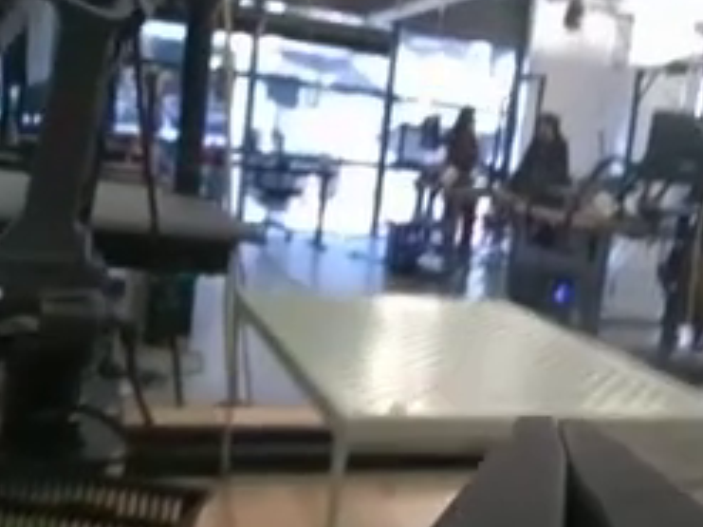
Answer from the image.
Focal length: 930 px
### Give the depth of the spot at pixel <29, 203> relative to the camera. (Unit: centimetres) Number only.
69.4

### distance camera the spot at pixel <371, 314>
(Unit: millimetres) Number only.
679

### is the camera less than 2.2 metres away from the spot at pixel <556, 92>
No

